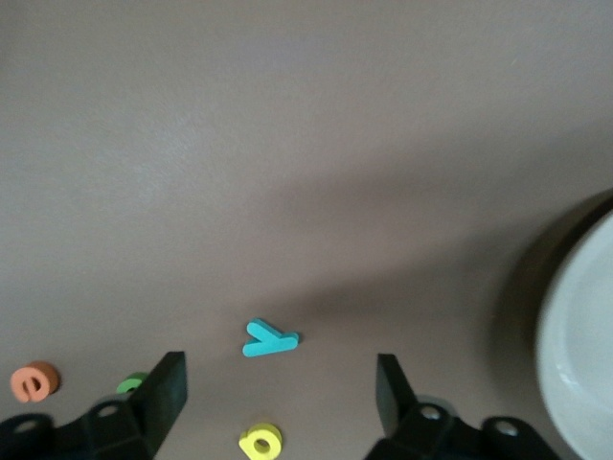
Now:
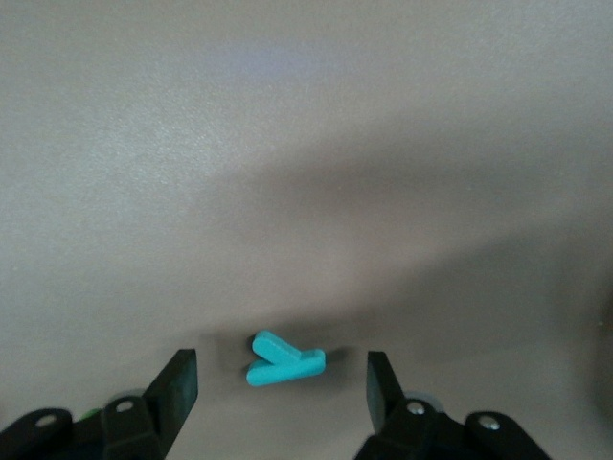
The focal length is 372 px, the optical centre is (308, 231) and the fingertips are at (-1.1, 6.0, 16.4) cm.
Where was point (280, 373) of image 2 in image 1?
[265, 348]
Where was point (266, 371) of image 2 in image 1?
[256, 346]
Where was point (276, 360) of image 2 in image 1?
[263, 338]
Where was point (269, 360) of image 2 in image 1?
[258, 339]
